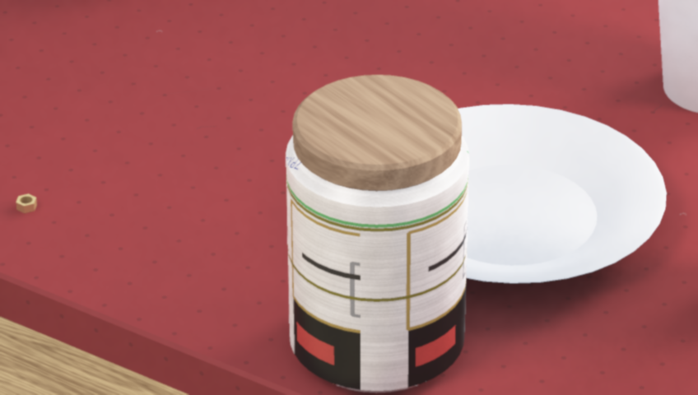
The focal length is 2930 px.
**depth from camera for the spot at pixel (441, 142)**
136 cm

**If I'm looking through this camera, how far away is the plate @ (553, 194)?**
155 cm

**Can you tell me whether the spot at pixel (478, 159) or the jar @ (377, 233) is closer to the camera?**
the jar @ (377, 233)

